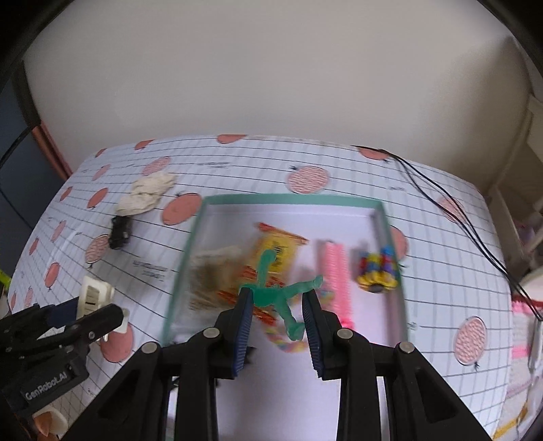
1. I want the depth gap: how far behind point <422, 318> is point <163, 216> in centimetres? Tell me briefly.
Around 11.4 centimetres deeper.
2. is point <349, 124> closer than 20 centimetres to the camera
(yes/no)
no
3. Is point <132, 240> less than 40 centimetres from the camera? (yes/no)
yes
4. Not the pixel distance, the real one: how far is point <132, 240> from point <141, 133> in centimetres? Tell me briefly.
Roughly 41.2 centimetres in a straight line.
